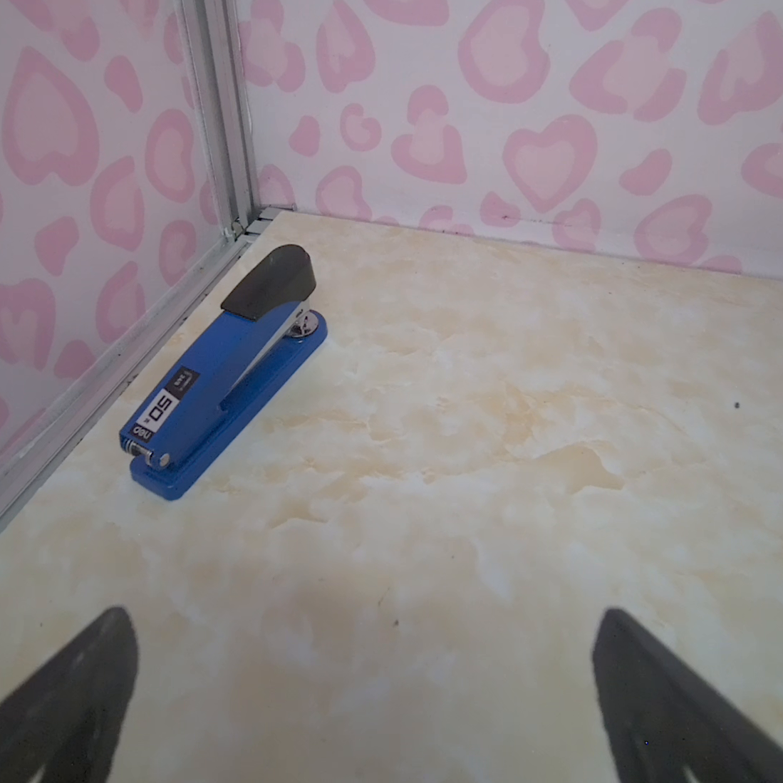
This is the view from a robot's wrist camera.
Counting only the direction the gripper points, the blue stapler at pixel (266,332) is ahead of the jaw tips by 19.1 cm.
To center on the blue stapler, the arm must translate left.
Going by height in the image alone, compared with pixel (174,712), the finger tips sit higher.
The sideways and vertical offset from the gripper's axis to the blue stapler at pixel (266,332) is 5.5 cm left and 2.2 cm down.
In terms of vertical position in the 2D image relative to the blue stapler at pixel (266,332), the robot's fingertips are further down.
